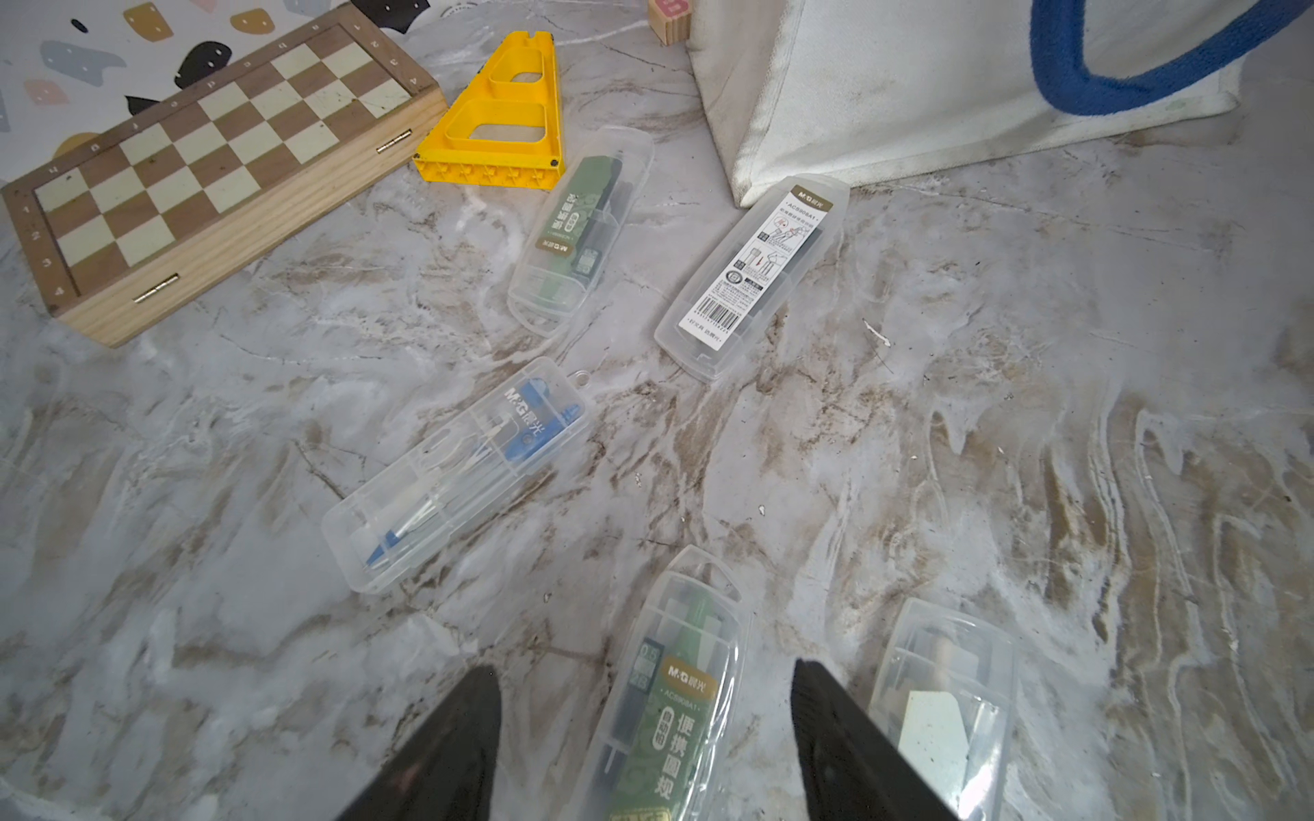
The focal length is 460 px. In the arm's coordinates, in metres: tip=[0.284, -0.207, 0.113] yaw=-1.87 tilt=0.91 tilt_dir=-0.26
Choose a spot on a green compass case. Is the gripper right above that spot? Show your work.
Green compass case: at (676, 718)
Where the gripper would land: (659, 674)
Error right in the picture ≈ 0.006 m
Error up in the picture ≈ -0.014 m
Picture right, in the arm's axes = (cos(yaw), sin(yaw)) = (cos(-1.87), sin(-1.87)) = (-0.295, -0.956)
Picture up, in the arm's axes = (-sin(yaw), cos(yaw)) = (0.956, -0.295)
Move = error right · picture right + error up · picture up = 0.006 · (-0.295, -0.956) + (-0.014) · (0.956, -0.295) = (-0.015, -0.002) m
New position = tip + move = (0.284, -0.207) + (-0.015, -0.002) = (0.269, -0.209) m
Length of the move = √((-0.015)² + (-0.002)²) = 0.015 m
Lined up (within 0.02 m)? 0.015 < 0.02, so yes
